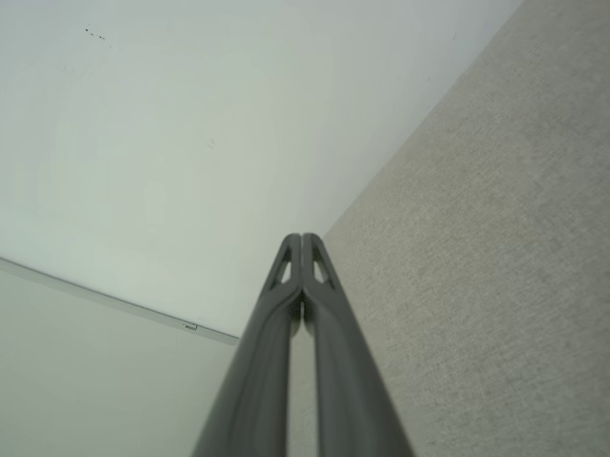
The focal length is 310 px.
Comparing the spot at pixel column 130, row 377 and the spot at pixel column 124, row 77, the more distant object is the spot at pixel column 130, row 377.
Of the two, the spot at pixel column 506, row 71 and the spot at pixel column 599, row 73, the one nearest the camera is the spot at pixel column 599, row 73.
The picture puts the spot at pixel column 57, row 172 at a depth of 69.8 centimeters.
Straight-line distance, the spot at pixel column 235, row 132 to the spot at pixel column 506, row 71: 46.2 centimeters.
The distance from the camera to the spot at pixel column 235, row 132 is 60.9 centimeters.
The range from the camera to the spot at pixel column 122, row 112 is 59.7 centimeters.
